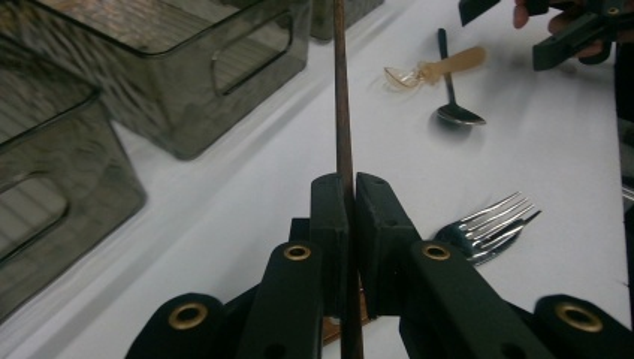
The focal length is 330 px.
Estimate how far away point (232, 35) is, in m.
0.189
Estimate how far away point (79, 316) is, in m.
0.150
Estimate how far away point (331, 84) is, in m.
0.281
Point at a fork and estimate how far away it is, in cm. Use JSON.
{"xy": [483, 235], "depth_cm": 19.5}
